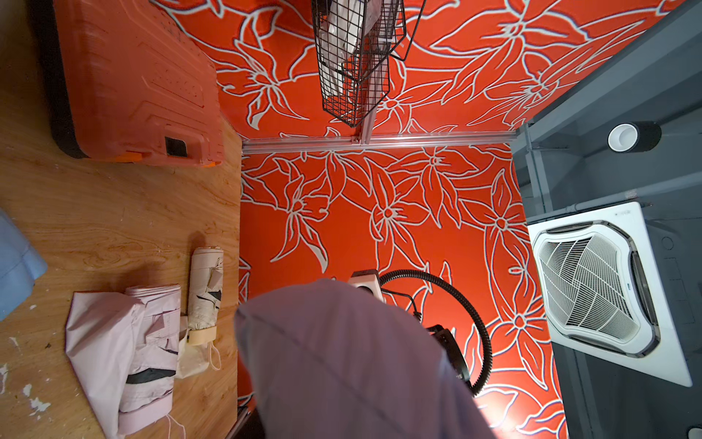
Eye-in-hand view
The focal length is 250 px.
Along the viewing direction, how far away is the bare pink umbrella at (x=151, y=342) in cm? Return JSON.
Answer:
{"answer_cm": 30.6}
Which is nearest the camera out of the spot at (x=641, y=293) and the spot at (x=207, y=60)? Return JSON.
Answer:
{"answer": "spot at (x=207, y=60)"}
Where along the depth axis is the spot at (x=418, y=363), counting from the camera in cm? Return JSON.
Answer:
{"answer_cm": 8.5}
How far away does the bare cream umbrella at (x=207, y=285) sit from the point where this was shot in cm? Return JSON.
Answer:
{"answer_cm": 45.1}
